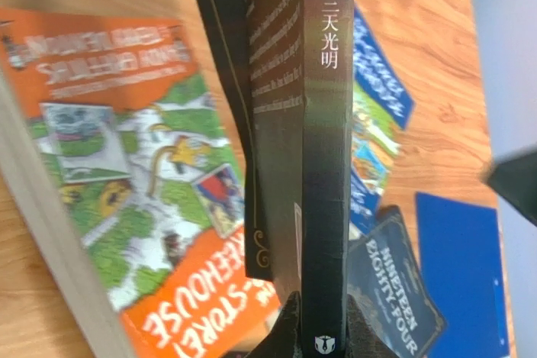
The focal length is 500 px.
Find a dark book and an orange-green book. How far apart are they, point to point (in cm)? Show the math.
Dark book: pixel (386, 287), depth ≈ 47.8 cm
Orange-green book: pixel (88, 95), depth ≈ 24.7 cm
Difference in the image plane ≈ 21.2 cm
Depth difference = 47.8 - 24.7 = 23.1 cm
Total distance = √(difference in the image plane² + depth difference²) = √(21.2² + 23.1²) = 31.4 cm
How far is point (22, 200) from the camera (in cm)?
24.2
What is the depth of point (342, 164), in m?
0.095
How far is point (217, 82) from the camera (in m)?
0.366
